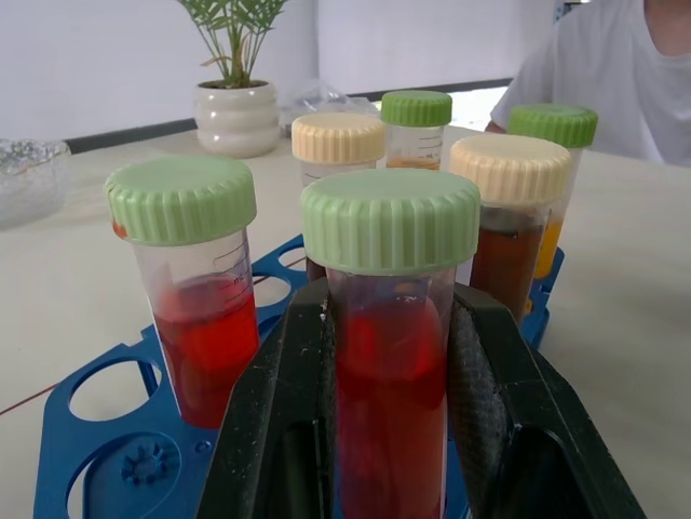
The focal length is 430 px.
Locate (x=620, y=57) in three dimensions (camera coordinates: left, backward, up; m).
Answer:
(-0.452, -0.696, 0.333)

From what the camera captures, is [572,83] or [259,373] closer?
[259,373]

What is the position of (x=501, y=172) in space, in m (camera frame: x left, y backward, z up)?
(-0.042, -0.114, 0.023)

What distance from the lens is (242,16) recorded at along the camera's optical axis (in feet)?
1.57

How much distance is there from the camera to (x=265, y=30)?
1.682 ft

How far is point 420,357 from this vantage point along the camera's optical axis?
0.08 meters

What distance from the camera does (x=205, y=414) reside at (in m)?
0.12

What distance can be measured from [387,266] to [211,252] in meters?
0.05

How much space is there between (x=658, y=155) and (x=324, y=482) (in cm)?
85.4

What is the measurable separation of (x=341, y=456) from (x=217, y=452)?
44 mm

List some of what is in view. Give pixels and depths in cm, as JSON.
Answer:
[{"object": "green-capped red test tube", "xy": [389, 369], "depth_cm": 7.8}]

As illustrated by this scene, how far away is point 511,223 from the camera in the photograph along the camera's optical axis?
0.12 metres

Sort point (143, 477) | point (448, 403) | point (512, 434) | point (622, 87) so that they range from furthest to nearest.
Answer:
point (622, 87), point (143, 477), point (448, 403), point (512, 434)

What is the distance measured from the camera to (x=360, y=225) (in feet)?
0.22

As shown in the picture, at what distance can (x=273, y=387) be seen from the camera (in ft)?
0.20

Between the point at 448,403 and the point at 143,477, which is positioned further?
the point at 143,477

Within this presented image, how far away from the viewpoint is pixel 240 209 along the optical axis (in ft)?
0.33

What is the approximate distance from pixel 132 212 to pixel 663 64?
2.705 ft
